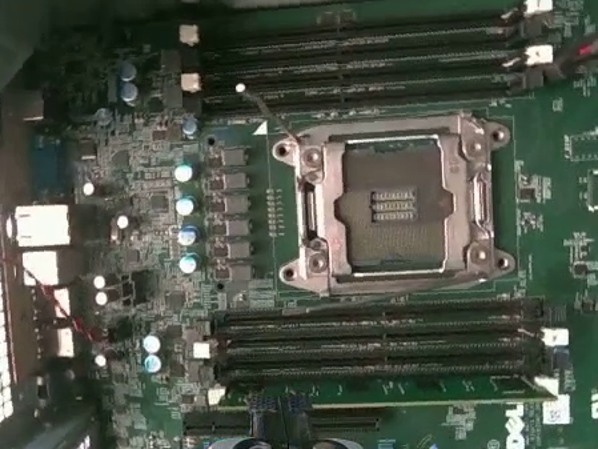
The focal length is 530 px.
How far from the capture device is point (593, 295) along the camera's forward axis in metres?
0.238

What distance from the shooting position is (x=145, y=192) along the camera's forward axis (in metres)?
0.240

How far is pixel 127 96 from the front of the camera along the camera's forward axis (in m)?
0.231

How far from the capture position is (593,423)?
24.1cm

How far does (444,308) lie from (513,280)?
33 millimetres

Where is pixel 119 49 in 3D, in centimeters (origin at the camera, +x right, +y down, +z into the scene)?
(-8.3, -8.1, 23.7)

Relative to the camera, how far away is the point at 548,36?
0.748 feet

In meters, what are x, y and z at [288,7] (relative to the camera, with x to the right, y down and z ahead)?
(-0.005, -0.097, 0.236)

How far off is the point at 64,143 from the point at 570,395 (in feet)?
0.845

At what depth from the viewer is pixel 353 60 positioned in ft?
0.768

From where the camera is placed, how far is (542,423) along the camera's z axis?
0.791ft

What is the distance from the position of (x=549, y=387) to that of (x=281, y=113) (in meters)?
0.162

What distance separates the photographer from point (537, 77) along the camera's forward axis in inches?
8.49

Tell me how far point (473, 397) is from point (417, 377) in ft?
0.082

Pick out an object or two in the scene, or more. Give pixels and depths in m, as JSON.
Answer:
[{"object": "square metal-framed socket", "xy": [398, 207], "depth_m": 0.236}]
